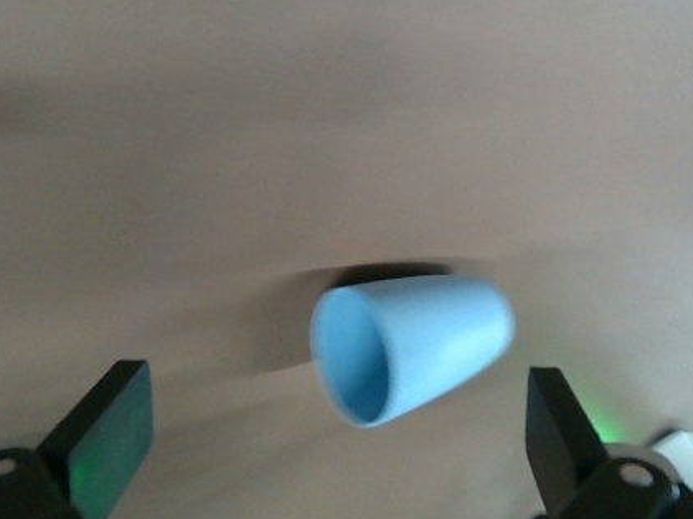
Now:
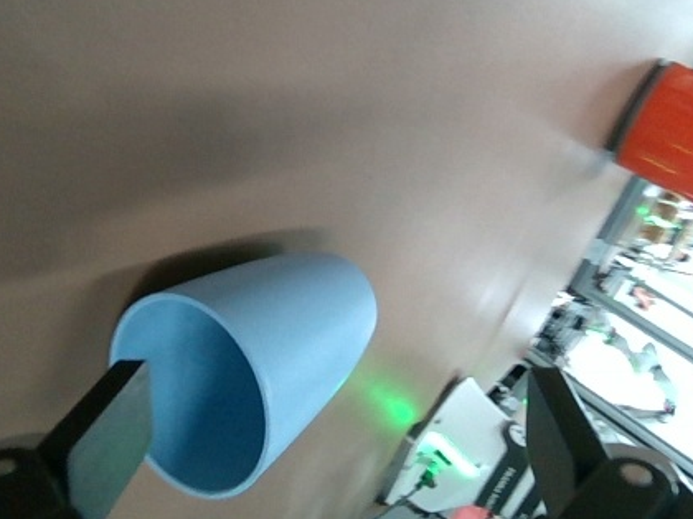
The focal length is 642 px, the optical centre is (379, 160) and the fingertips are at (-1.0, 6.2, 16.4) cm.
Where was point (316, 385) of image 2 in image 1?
[438, 370]
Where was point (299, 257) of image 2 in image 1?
[456, 278]
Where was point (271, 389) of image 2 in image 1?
[396, 363]
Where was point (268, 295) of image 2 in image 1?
[415, 300]
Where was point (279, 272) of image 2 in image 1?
[431, 285]
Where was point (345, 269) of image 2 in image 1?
[485, 291]
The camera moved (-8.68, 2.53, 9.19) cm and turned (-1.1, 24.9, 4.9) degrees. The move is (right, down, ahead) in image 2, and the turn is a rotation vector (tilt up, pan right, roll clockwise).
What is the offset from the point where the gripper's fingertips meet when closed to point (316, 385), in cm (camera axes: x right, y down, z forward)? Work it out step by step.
Match in image 1: (438, 370)
Lens distortion: small
Without the rotation = (438, 370) rotated by (1.1, -24.9, -4.9) degrees = (169, 373)
Disparity in x = 169 - 316 = -147 px
Pixels from centre = 169 - 379 = -210 px
Depth = (focal length * move right - pixels from centre * move ahead) / disparity = (642 * (-8.68) - (-210) * 9.19) / (-147) = (-5572.56 - (-1929.9)) / (-147) = -3642.66 / (-147) = 24.8 cm
Right of the camera = (x - centre x) * depth / focal length = (316 - 379) * 24.8 / 642 = -2.4 cm
Down from the camera = (y - centre y) * depth / focal length = (385 - 160) * 24.8 / 642 = 8.7 cm
Offset = (right, down, depth) - fingertips = (-2.4, 8.7, 24.8) - (-1.0, 6.2, 16.4) = (-1.4, 2.5, 8.4) cm
Between the fingers? no
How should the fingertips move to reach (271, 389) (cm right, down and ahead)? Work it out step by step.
Match in image 1: (396, 363)
Lens distortion: small
Without the rotation = (396, 363) rotated by (1.1, -24.9, -4.9) degrees = (122, 376)
Disparity in x = 122 - 271 = -149 px
Pixels from centre = 122 - 379 = -257 px
Depth = (focal length * move right - pixels from centre * move ahead) / disparity = (642 * (-8.68) - (-257) * 9.19) / (-149) = (-5572.56 - (-2361.83)) / (-149) = -3210.73 / (-149) = 21.5 cm
Right of the camera = (x - centre x) * depth / focal length = (271 - 379) * 21.5 / 642 = -3.6 cm
Down from the camera = (y - centre y) * depth / focal length = (389 - 160) * 21.5 / 642 = 7.7 cm
Offset = (right, down, depth) - fingertips = (-3.6, 7.7, 21.5) - (-1.0, 6.2, 16.4) = (-2.6, 1.5, 5.1) cm
Between the fingers? no
